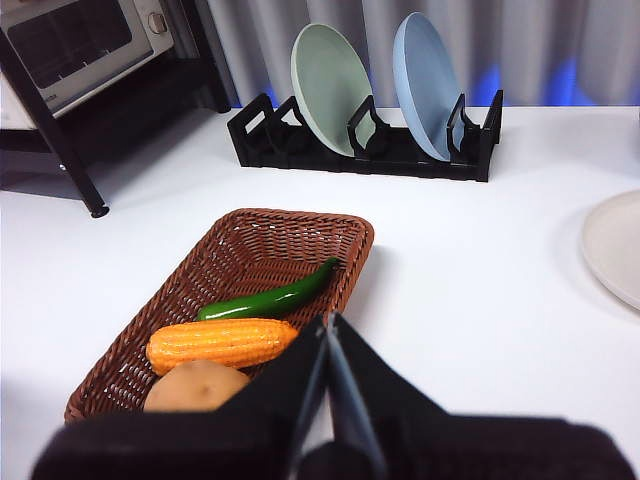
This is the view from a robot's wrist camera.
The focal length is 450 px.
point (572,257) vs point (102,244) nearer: Point (572,257).
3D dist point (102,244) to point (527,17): 71.8 centimeters.
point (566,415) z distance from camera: 35.7 centimeters.
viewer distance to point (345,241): 49.7 centimeters.
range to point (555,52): 71.9 centimeters.
